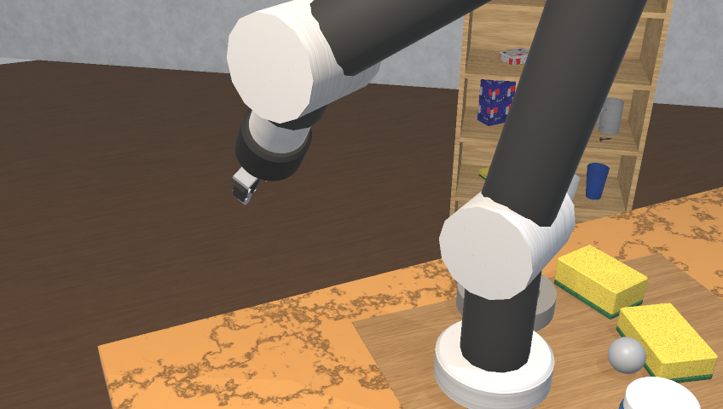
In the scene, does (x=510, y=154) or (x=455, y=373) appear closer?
(x=510, y=154)

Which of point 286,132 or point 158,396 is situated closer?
point 286,132

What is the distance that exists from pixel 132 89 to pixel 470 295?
12.286ft

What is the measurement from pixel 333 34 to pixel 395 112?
3301 millimetres

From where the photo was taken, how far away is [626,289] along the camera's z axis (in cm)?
85.9

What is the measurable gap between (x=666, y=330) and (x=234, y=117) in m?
3.199

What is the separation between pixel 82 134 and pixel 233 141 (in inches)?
28.72

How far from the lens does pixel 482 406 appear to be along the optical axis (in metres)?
0.726

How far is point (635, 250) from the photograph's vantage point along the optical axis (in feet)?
3.295

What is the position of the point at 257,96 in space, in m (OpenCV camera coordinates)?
(-0.085, -0.089, 0.625)

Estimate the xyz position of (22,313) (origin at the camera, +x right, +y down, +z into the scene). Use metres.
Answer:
(-1.049, 0.339, 2.351)

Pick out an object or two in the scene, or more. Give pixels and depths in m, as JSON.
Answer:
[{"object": "sponge", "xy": [668, 342], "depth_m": 0.783}]

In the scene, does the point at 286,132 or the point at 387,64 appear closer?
the point at 286,132

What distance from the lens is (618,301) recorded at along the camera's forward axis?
2.821 feet

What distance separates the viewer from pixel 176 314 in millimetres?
2354

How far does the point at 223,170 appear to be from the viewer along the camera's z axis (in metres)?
3.257

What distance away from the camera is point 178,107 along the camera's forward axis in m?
3.908

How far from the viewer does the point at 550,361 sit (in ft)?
2.460
